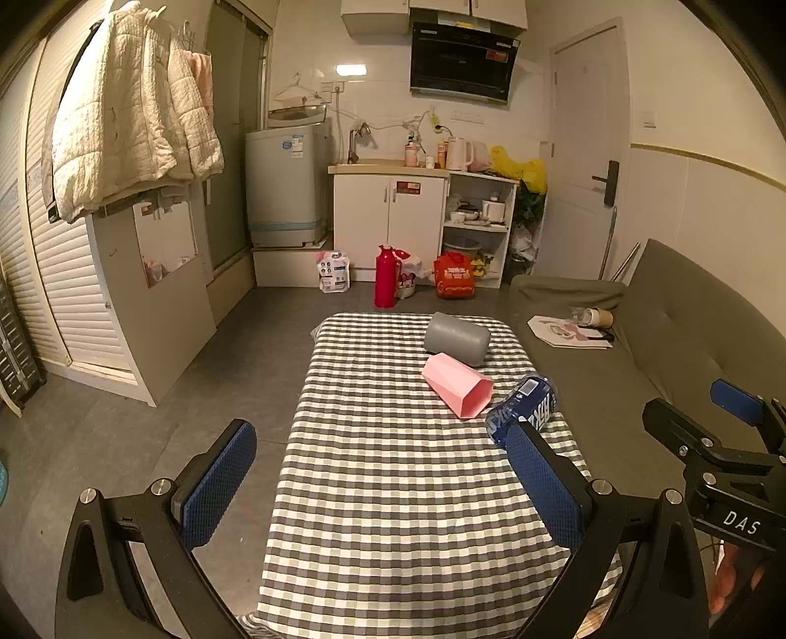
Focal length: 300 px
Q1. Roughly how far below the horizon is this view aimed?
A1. 29°

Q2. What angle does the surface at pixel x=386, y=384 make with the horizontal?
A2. 0°

